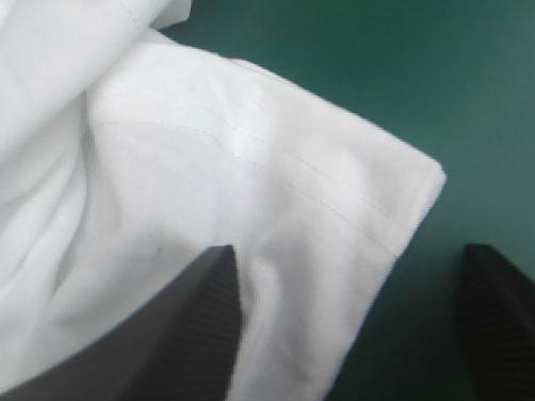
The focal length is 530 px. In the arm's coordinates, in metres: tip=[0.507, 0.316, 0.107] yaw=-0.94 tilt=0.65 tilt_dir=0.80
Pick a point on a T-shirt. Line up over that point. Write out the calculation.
T-shirt: pixel (268, 191)
Where the gripper would land: (345, 283)
Error right in the image ≈ -0.020 m
Error up in the image ≈ 0.022 m
Image right, in the arm's axes = (cos(yaw), sin(yaw)) = (cos(-0.94), sin(-0.94)) = (0.590, -0.808)
Image up, in the arm's axes = (-sin(yaw), cos(yaw)) = (0.808, 0.590)
Move = error right × image right + error up × image up = -0.020 × (0.590, -0.808) + 0.022 × (0.808, 0.590) = (0.006, 0.029) m
Target = tip + move = (0.507, 0.316) + (0.006, 0.029) = (0.513, 0.345) m
Distance to move = √(0.006² + 0.029²) = 0.030 m
Already lined up (within 0.02 m)? 0.030 ≥ 0.02, so no
